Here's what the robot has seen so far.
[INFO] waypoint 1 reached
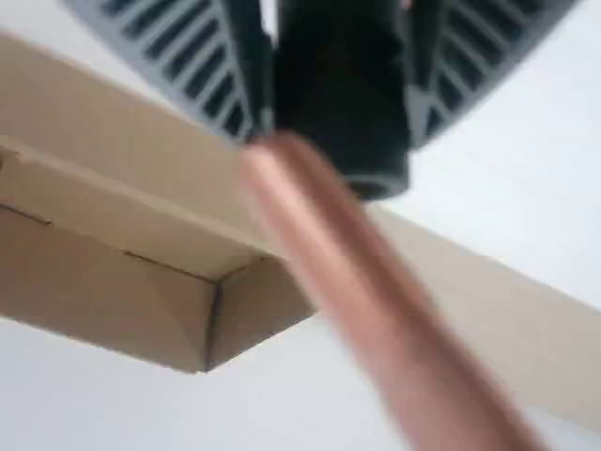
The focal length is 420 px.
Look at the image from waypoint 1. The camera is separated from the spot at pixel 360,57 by 0.113 meters.
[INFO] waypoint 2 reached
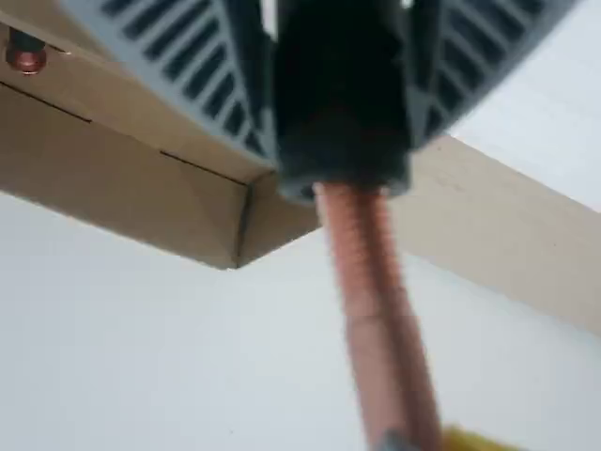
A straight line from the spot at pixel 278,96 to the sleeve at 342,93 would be 0.014 meters long.
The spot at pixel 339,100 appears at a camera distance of 0.080 meters.
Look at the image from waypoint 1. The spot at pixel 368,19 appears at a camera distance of 0.115 meters.
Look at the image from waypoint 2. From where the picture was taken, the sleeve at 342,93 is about 0.080 meters away.
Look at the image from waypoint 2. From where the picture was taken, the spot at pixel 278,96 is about 0.087 meters away.
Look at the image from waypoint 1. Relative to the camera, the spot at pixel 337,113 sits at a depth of 0.113 meters.
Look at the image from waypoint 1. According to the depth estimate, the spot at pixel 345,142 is 0.113 meters from the camera.
